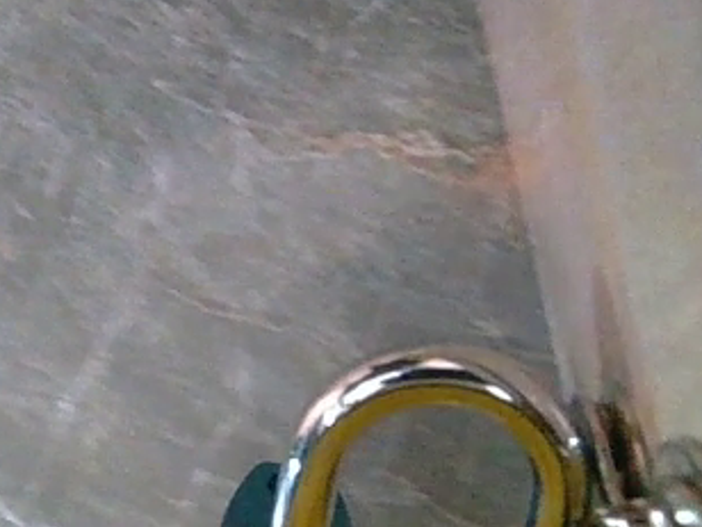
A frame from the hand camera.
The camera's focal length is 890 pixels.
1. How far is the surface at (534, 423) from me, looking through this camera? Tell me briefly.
Roughly 6.9 cm from the viewpoint.
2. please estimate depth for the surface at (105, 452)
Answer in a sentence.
That's 12.3 cm.
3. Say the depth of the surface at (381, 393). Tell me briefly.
Close to 6.7 cm.
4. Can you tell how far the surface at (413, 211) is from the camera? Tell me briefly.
12.0 cm.
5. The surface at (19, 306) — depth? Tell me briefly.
12.4 cm, roughly.
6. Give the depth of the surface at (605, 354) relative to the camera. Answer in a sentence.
The camera is 11.6 cm from the surface at (605, 354).
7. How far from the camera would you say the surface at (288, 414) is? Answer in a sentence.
It's about 12.1 cm away.
